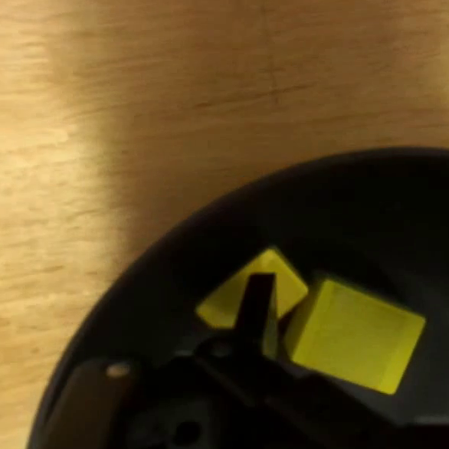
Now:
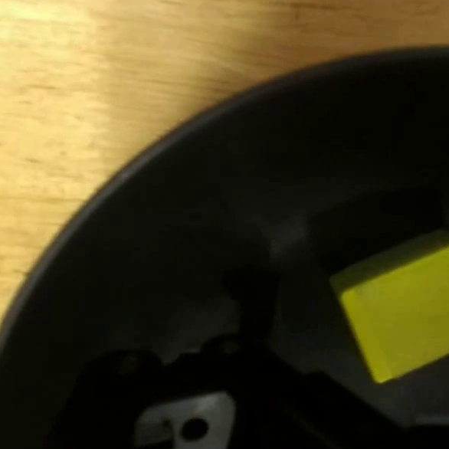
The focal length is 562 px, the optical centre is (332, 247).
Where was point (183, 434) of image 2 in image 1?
on the gripper
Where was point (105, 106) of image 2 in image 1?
[139, 214]
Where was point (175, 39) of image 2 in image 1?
[184, 145]
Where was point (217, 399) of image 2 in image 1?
on the gripper
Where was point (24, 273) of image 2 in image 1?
hidden
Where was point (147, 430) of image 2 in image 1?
on the gripper
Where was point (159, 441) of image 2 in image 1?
on the gripper
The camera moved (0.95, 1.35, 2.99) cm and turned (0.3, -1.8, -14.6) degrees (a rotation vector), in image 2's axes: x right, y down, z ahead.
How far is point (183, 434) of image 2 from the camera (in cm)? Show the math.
Match in image 1: it moves with the camera, so can't triangulate
Depth by eye ≈ 11.3 cm
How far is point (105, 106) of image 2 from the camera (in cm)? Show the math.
Match in image 1: (139, 214)
Lens distortion: small
Without the rotation = (139, 214) rotated by (-0.3, 1.8, 14.6) degrees = (172, 172)
Shift in x = 172 - 105 = 67 px
Pixels from centre = 172 - 332 = -160 px
Depth = (focal length × move right - pixels from centre × move ahead) / shift = (562 × 0.95 - (-160) × 2.99) / 67 = (533.9 - (-478.4)) / 67 = 1012.3 / 67 = 15.1 cm
